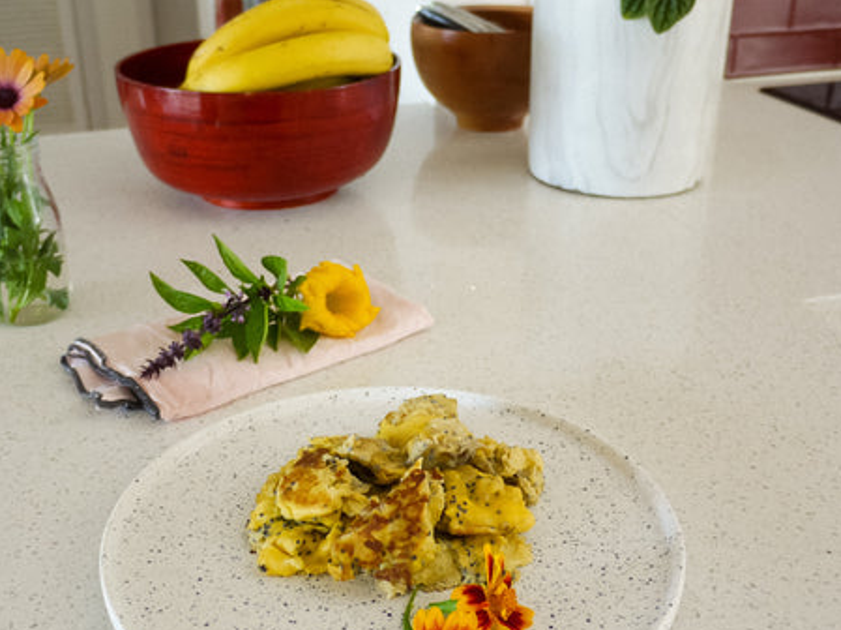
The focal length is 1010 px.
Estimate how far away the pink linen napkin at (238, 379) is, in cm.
77.8
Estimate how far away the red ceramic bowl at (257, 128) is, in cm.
104.9
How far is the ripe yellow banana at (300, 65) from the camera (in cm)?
103.3
